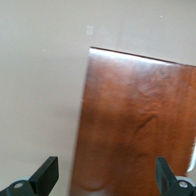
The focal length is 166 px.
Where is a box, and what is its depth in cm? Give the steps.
Position in the image: (141, 123)
Edges: (79, 121), (195, 139)
Size in pixels = √((195 - 79)² + (139 - 121)²) = 117 px
True size ≈ 25.1 cm
Distance from the camera = focal length · true size / size in pixels = 166 · 25.1 / 117 = 35.6 cm
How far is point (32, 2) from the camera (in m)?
0.530
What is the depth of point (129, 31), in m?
0.529
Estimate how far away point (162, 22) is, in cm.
52.1
